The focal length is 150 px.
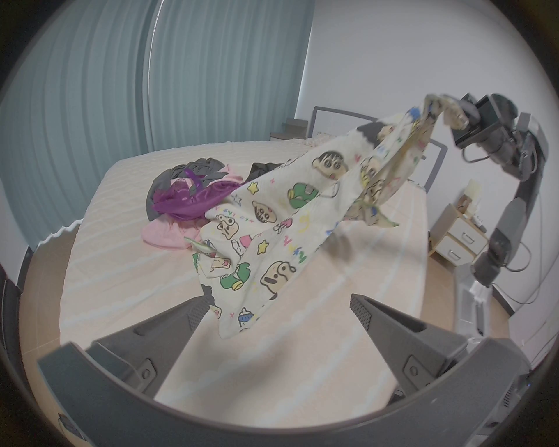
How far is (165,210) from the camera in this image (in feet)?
0.81

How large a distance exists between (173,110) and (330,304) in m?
1.54

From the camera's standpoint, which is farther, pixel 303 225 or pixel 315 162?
pixel 315 162

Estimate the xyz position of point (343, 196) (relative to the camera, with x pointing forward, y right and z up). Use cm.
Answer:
(16.1, 7.3, 3.1)

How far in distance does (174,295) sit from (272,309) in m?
0.15

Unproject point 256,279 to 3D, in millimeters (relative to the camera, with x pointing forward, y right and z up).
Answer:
(168, -26, -65)

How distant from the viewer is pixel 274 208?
0.25 m

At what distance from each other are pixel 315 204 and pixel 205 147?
1.04 metres

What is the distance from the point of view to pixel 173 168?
1.365 ft

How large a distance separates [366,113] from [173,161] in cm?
167.7

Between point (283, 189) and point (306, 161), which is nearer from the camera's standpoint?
point (306, 161)

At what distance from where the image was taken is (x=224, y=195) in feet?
0.89

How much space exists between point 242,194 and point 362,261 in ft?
0.92

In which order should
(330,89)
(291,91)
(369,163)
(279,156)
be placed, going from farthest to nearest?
(291,91), (330,89), (279,156), (369,163)

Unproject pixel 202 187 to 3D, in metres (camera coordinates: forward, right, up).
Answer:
(0.350, -0.192, 0.091)

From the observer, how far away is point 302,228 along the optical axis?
0.570 feet

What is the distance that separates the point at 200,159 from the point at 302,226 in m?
0.55

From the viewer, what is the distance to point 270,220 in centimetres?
27.2

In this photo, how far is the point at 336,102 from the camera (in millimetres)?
1315

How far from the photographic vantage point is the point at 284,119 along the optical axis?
1.76 meters

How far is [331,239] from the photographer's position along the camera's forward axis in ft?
1.11

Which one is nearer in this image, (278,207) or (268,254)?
(268,254)

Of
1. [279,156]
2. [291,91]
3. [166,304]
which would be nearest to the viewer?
[166,304]
